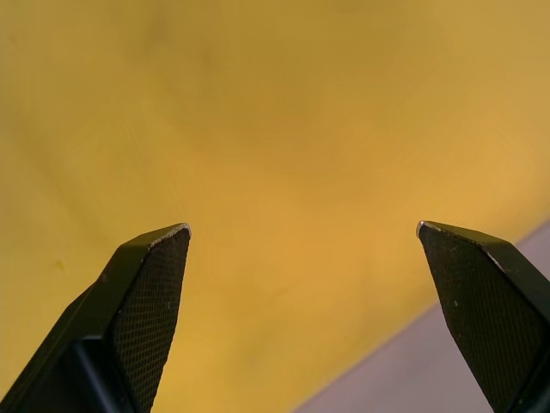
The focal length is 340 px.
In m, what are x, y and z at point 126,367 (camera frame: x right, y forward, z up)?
(-0.028, 0.061, -0.030)

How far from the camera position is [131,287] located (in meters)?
0.064

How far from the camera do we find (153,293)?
0.242ft

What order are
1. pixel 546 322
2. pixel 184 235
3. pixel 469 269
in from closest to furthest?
pixel 546 322
pixel 469 269
pixel 184 235

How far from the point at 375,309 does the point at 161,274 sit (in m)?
0.093

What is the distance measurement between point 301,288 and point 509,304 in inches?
3.05

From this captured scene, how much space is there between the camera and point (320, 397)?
14.0cm

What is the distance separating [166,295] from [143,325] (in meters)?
0.015

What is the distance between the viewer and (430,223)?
9.8 cm

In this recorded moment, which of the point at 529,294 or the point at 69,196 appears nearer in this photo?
the point at 529,294

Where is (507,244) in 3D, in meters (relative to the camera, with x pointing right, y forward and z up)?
(0.052, 0.074, -0.009)

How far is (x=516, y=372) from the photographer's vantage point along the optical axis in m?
0.063

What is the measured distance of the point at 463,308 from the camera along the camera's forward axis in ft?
0.262

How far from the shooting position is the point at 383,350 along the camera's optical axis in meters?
0.140

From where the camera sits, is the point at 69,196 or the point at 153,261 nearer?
the point at 153,261

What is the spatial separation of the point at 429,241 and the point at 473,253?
0.022 m

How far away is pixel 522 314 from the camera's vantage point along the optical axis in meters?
0.061

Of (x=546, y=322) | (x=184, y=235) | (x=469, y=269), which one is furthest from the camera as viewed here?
(x=184, y=235)

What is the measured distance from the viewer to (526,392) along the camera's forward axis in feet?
0.202

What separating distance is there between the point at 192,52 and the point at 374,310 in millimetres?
124

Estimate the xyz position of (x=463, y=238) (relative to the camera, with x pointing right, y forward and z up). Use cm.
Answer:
(4.5, 8.0, -0.8)

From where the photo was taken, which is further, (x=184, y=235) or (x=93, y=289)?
(x=184, y=235)
